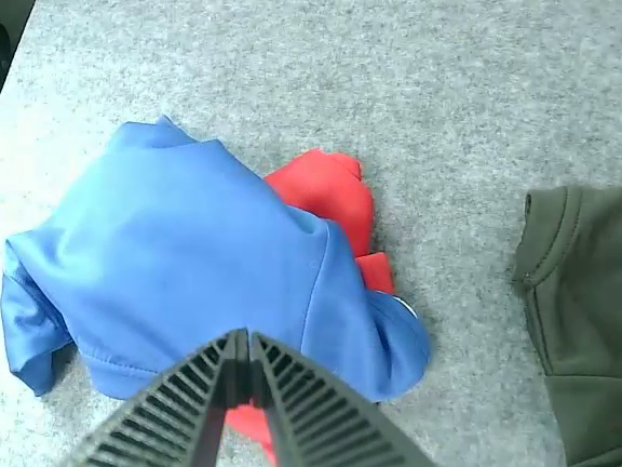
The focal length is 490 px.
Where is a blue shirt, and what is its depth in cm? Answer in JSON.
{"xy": [179, 249], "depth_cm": 26.8}
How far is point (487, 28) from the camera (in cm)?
34.3
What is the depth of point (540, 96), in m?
0.320
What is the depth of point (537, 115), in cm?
31.7
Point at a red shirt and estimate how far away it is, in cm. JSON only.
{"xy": [324, 195], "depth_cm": 30.2}
